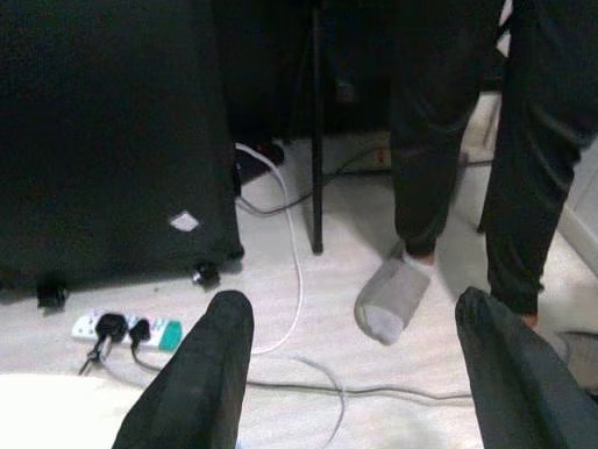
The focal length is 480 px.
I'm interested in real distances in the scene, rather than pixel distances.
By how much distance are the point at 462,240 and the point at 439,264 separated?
10.1 centimetres

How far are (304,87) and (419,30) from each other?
548 millimetres

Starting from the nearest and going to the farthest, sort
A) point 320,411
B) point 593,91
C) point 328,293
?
1. point 593,91
2. point 320,411
3. point 328,293

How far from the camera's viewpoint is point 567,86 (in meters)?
0.579

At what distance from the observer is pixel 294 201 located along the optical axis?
1.126 m

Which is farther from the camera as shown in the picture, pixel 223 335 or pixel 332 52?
pixel 332 52

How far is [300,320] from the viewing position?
0.898 metres

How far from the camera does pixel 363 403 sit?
0.786m

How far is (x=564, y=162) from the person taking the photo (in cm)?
66.2

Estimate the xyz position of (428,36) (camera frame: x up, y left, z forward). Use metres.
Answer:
(0.237, -0.164, 0.594)

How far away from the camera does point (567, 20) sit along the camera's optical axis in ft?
1.803

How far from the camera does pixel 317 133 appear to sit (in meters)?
0.889

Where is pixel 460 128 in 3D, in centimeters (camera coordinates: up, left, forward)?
(14.0, -23.6, 68.6)

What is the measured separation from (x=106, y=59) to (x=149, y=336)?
0.462 m

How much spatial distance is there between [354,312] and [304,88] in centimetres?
54.0

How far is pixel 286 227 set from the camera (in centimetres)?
106.7

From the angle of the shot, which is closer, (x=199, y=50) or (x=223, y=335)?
(x=223, y=335)

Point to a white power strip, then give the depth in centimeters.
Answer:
(128, 330), 83.4 centimeters
